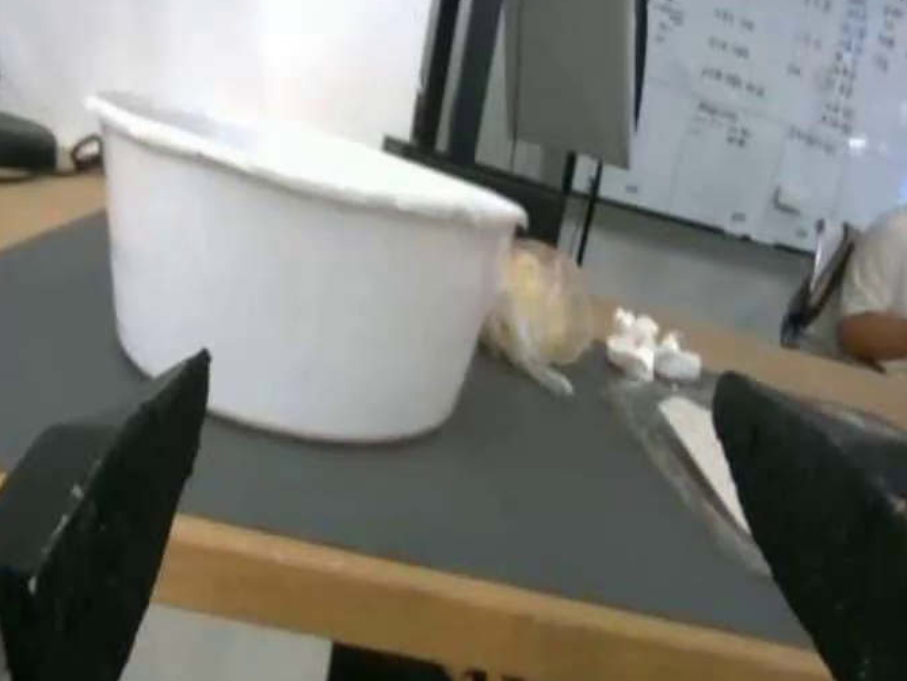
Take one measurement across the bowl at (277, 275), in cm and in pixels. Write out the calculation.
Actual span ≈ 17.8 cm
Opposite edges: (107, 221), (477, 339)
Span in pixels = √((477 − 107)² + (339 − 221)²) = 388 px
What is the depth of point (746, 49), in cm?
283.2
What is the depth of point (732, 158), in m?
2.948
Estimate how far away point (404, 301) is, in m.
0.282
